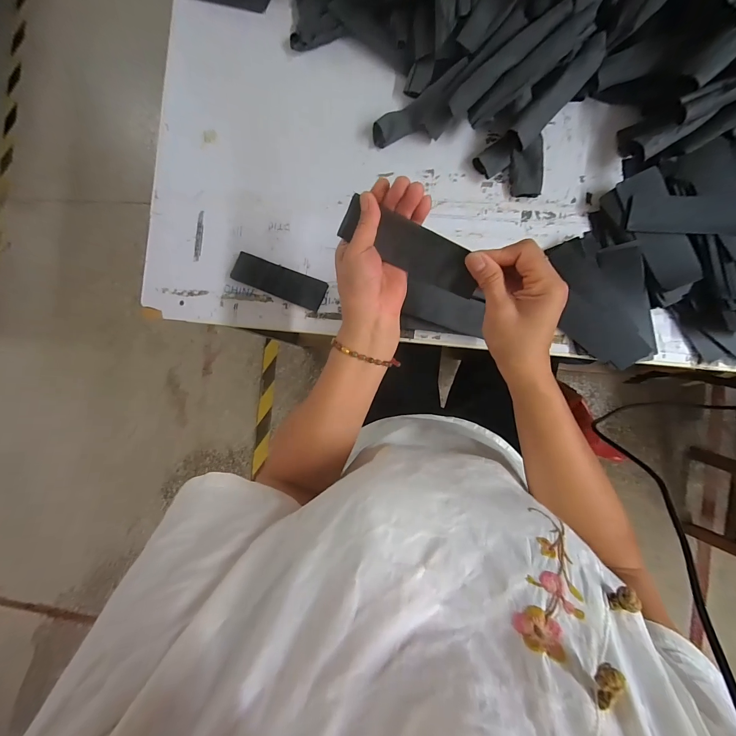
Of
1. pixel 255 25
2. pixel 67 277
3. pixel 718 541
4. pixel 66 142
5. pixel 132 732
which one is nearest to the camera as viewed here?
pixel 132 732

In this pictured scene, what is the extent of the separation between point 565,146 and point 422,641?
0.594m

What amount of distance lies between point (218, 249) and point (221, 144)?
0.549 feet

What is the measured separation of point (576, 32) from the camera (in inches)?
14.69

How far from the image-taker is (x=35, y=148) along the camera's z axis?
4.581 ft

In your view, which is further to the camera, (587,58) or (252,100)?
(252,100)

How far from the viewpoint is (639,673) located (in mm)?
178

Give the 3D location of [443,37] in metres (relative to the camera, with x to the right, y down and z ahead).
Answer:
(0.098, -0.430, 0.431)

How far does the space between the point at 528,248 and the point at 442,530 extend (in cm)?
23.8

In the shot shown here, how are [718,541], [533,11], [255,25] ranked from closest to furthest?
1. [533,11]
2. [255,25]
3. [718,541]

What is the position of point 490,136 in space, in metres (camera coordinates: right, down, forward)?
(0.177, -0.333, 0.477)

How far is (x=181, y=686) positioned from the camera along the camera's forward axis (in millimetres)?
158

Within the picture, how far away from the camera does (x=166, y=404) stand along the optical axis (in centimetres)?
143.0

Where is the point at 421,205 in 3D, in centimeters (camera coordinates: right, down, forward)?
(4.9, -15.0, 30.6)

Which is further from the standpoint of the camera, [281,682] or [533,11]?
[533,11]

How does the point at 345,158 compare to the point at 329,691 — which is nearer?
the point at 329,691

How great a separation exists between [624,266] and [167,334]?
4.704 feet

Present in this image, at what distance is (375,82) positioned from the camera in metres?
0.494

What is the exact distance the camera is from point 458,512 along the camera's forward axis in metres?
0.239

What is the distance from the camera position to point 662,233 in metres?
0.413

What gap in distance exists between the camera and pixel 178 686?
15.8 cm

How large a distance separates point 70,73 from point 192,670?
2002 mm

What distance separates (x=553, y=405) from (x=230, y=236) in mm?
510
